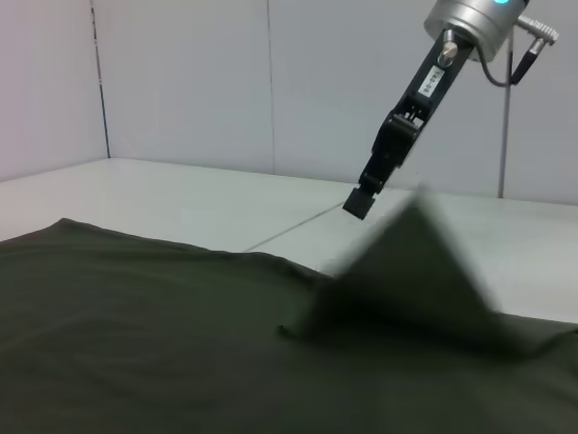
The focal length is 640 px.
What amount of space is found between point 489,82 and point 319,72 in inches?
10.22

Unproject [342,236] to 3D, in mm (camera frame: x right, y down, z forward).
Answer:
(65, 23, 772)

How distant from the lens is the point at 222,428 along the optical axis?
40.2 centimetres

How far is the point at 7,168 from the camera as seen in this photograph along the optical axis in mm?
1090

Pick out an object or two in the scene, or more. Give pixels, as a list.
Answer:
- raised cloth peak [420, 272]

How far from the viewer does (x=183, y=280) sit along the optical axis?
0.64 m

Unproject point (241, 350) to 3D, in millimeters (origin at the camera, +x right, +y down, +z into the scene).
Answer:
(-37, 104, 499)

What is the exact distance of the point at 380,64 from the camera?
0.95 m

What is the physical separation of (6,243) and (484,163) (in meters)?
0.64

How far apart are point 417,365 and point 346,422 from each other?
9.0cm

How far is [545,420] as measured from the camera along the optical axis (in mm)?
401

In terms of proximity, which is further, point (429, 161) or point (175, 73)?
point (175, 73)

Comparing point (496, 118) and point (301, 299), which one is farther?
point (496, 118)

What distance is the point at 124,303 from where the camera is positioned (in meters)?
0.59

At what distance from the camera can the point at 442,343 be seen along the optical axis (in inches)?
19.79

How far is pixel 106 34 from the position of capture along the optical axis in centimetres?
119.3

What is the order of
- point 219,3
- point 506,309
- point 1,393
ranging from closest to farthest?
1. point 1,393
2. point 506,309
3. point 219,3

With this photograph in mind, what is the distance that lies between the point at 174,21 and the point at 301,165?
0.34 m
